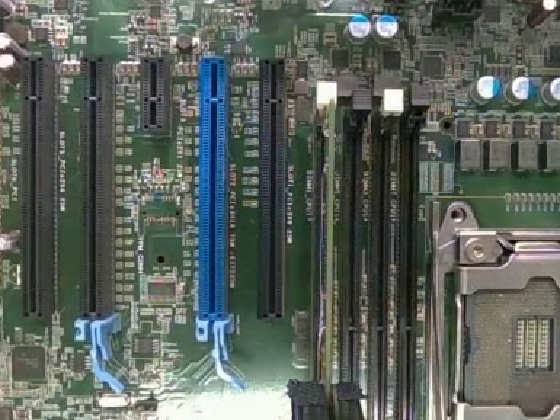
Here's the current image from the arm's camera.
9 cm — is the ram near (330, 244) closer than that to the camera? No
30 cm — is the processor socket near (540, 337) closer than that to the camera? Yes
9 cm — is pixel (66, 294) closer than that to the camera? No
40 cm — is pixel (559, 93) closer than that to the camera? Yes
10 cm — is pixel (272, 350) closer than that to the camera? No
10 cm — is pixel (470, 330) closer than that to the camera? No
